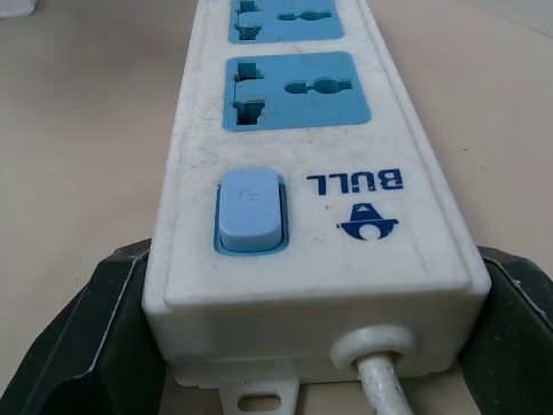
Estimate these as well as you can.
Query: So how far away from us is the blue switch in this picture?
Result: The blue switch sits about 7.6 cm away.
